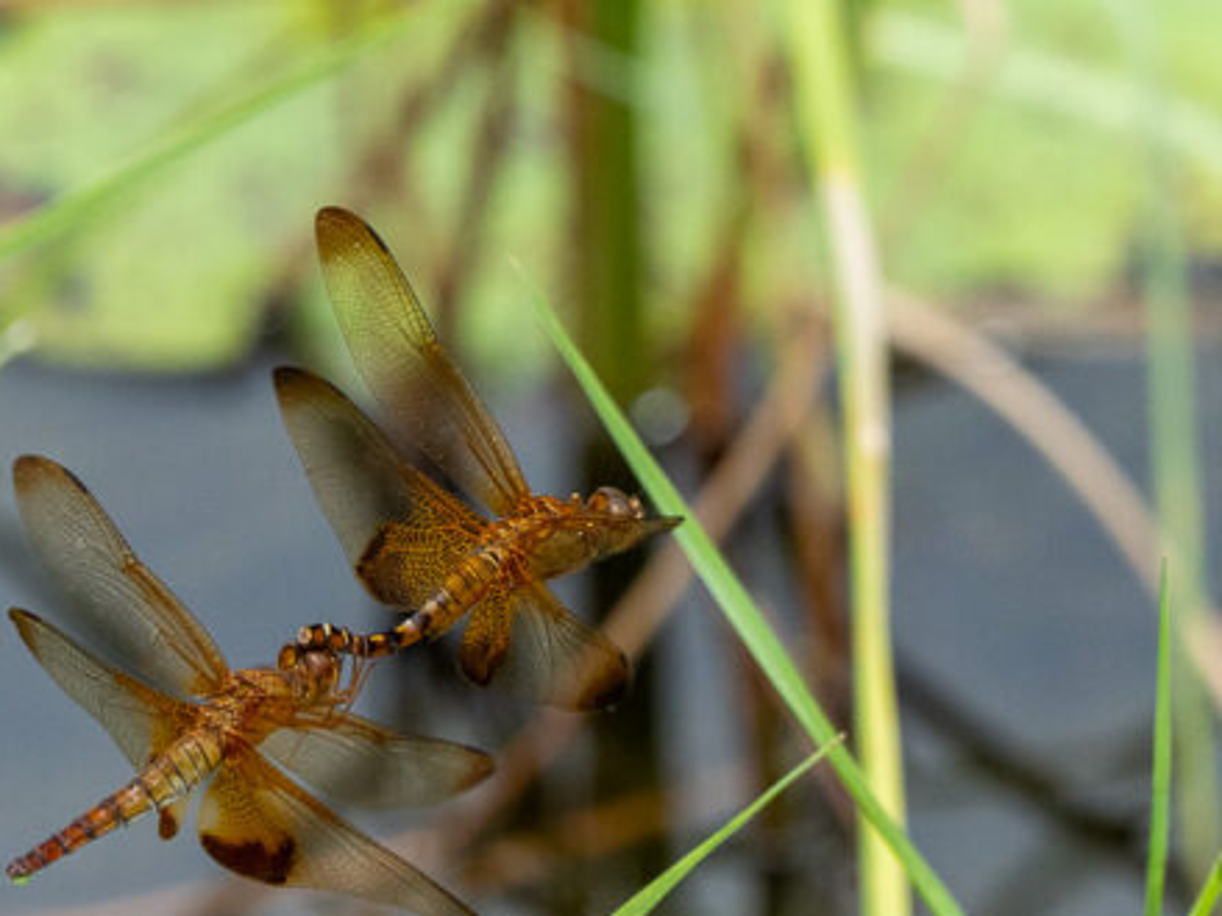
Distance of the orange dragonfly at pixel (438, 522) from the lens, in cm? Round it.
25 centimetres.
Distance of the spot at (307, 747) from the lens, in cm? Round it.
24 centimetres.
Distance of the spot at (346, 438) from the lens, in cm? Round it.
25 centimetres.
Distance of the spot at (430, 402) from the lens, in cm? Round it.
25 centimetres.
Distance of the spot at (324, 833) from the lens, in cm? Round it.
24 centimetres.
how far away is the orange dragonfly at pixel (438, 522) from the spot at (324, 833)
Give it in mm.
34 millimetres.
